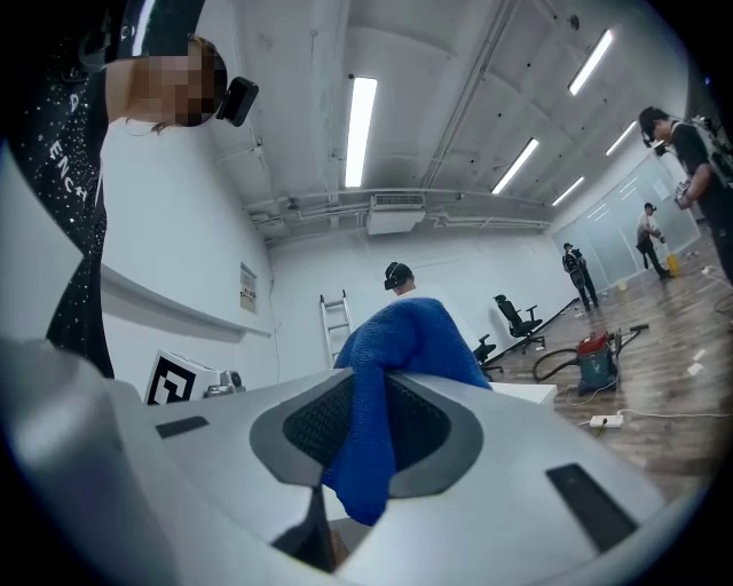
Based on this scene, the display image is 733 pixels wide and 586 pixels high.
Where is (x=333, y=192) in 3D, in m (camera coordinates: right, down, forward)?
(-0.487, -1.341, 2.226)

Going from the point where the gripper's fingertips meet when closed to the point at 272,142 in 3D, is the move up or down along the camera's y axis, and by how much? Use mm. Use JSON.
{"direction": "up", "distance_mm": 1818}

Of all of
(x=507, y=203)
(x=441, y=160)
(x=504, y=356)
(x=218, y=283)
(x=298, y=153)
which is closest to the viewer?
(x=218, y=283)

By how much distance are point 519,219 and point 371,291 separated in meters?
4.427

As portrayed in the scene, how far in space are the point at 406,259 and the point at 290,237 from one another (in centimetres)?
220.4

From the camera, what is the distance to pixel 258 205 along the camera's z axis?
2040 mm

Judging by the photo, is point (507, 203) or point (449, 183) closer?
point (449, 183)

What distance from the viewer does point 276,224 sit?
2577 mm

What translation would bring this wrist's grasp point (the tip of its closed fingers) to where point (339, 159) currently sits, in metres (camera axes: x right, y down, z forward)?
(-0.359, -1.675, 1.769)

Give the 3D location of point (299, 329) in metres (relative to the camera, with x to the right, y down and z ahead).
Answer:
(-1.068, 0.625, 2.540)

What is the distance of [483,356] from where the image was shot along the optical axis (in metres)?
2.258

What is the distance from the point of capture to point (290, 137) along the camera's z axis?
1.594m

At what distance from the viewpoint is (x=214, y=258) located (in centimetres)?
129.5

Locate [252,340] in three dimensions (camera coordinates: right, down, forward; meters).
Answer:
(-1.452, 0.650, 1.892)

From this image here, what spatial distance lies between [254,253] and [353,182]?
1.724 meters

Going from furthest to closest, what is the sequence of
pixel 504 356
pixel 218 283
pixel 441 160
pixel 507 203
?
pixel 507 203
pixel 504 356
pixel 441 160
pixel 218 283

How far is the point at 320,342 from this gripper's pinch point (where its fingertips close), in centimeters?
263.2

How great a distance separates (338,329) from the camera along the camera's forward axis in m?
2.582

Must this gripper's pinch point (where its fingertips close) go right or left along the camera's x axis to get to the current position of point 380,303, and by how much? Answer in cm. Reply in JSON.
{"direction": "right", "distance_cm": 20.9}

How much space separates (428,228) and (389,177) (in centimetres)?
145.6

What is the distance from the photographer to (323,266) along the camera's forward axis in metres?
2.958

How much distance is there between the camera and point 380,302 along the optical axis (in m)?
2.884

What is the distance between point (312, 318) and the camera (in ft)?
8.613

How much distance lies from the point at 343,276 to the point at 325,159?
1807 millimetres

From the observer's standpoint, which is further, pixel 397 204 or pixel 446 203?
pixel 446 203

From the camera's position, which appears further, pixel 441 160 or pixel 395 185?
pixel 395 185

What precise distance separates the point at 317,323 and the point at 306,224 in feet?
6.110
